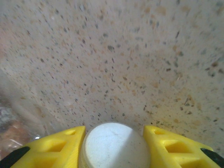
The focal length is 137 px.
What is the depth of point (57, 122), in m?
0.148
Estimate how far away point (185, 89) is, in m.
0.072
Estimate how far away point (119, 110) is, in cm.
9.9
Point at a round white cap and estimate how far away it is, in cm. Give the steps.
Location: (114, 147)
Opposite edges: (82, 144), (147, 144)
Apparent span = 147 - 82 = 65 px
Real span ≈ 3.7 cm
Distance from the camera = focal length × real span / apparent span = 137 × 3.7 / 65 = 7.8 cm
